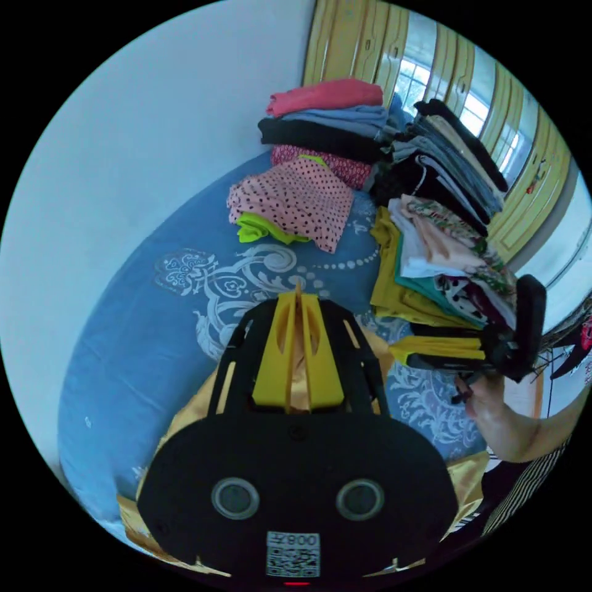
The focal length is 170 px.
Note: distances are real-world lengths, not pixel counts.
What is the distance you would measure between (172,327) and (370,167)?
55.2cm

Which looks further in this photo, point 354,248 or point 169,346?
point 354,248

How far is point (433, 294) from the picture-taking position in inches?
7.26

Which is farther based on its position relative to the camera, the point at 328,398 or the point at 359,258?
the point at 359,258

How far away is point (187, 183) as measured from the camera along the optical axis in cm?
30.7

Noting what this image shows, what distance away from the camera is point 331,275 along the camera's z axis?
0.259m

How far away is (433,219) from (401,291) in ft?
0.377

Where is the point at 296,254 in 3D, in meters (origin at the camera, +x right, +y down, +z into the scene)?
(-0.003, -0.076, 0.272)

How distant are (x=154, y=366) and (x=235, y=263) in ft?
0.602

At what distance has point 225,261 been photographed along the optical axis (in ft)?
0.817

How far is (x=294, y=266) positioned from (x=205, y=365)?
0.597ft

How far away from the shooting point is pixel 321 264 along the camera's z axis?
0.268 metres

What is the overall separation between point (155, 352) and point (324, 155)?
1.791 feet

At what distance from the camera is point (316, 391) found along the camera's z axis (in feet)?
0.211

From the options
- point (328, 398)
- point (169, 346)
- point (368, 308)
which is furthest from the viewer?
point (368, 308)

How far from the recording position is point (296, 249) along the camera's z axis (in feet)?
0.909

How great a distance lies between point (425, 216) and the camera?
194 millimetres

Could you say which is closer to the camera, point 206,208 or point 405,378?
point 405,378

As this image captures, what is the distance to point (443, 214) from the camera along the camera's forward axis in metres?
0.180

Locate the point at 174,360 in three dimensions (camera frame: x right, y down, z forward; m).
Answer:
(-0.150, 0.071, 0.171)

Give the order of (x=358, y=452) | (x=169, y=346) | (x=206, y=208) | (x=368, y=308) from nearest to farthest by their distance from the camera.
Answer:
(x=358, y=452) < (x=169, y=346) < (x=368, y=308) < (x=206, y=208)

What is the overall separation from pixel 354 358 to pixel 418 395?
0.198 metres

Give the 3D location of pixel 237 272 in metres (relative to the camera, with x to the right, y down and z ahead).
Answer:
(-0.089, -0.043, 0.242)
